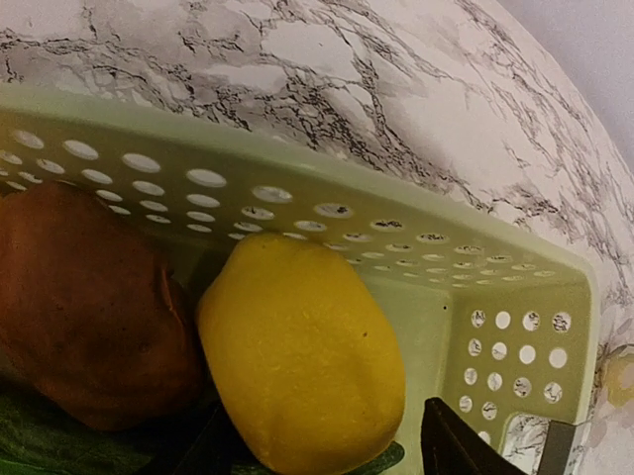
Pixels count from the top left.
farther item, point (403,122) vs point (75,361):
point (403,122)
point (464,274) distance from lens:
127 millimetres
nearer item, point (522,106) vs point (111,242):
point (111,242)
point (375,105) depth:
176 millimetres
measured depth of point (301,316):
79 millimetres
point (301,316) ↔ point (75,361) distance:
60 millimetres
